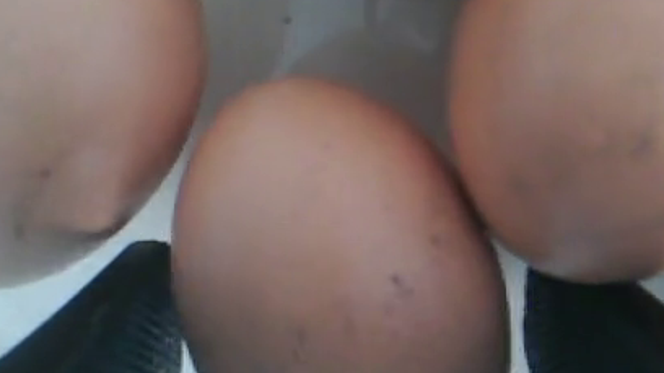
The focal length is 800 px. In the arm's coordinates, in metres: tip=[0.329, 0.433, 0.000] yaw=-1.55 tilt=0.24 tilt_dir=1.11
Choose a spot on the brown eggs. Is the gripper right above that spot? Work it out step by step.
Brown eggs: at (344, 298)
Going straight down, the gripper lands at: (351, 296)
Gap right in the picture ≈ 0.004 m
Gap up in the picture ≈ 0.016 m
Picture right, in the arm's axes = (cos(yaw), sin(yaw)) = (cos(-1.55), sin(-1.55)) = (0.021, -1.000)
Picture up, in the arm's axes = (-sin(yaw), cos(yaw)) = (1.000, 0.021)
Move = gap right * picture right + gap up * picture up = 0.004 * (0.021, -1.000) + 0.016 * (1.000, 0.021) = (0.016, -0.004) m
New position = tip + move = (0.329, 0.433) + (0.016, -0.004) = (0.345, 0.429) m
Length of the move = sqrt(0.016^2 + (-0.004)^2) = 0.016 m
Lined up (within 0.02 m)? 0.016 < 0.02, so yes
